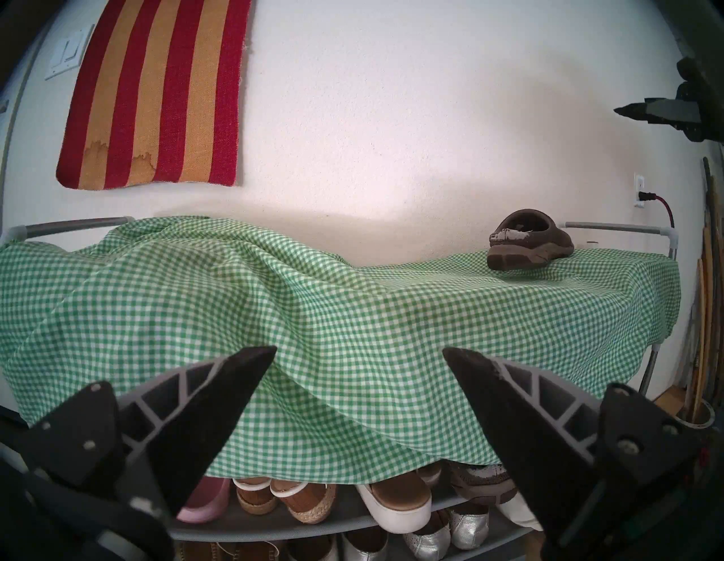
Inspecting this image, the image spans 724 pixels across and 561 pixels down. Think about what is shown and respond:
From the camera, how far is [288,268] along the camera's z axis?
0.774 ft

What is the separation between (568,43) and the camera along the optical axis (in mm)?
570

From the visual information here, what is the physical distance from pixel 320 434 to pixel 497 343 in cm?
15.2

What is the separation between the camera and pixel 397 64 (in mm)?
493

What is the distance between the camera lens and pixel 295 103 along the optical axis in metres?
0.468

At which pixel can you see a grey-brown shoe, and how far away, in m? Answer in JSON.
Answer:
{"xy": [483, 479], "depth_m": 0.275}

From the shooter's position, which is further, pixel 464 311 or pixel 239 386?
pixel 464 311

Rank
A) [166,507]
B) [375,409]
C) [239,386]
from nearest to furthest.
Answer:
[166,507], [239,386], [375,409]

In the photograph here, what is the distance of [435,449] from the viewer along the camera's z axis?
0.645ft

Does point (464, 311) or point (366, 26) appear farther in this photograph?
point (366, 26)

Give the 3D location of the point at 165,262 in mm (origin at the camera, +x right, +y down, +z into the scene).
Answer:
(-146, -12, 192)

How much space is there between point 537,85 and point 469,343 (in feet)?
2.357

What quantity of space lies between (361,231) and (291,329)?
1.114 ft

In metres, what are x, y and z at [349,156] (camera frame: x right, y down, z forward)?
(-0.019, -0.228, 0.503)

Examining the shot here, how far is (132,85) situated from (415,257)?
63.4 cm

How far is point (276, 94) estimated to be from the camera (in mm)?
458

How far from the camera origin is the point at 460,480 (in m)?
0.295

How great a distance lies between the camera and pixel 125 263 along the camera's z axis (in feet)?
0.554
